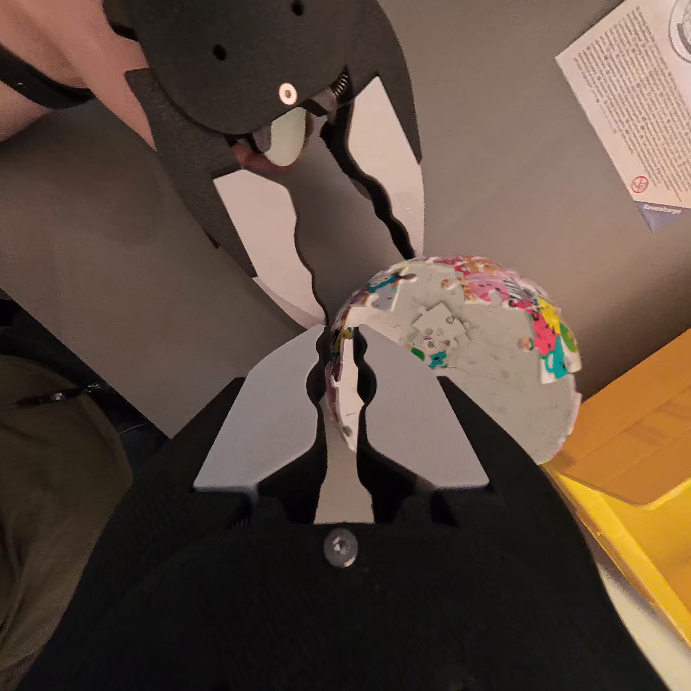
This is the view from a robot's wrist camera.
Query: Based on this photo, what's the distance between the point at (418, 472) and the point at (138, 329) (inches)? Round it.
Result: 10
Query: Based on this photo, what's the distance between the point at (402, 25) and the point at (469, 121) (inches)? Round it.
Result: 3
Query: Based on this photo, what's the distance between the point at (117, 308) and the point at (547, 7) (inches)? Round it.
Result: 15
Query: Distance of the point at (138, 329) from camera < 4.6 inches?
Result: No
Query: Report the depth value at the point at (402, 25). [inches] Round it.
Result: 8
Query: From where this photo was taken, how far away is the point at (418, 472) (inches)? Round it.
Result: 3
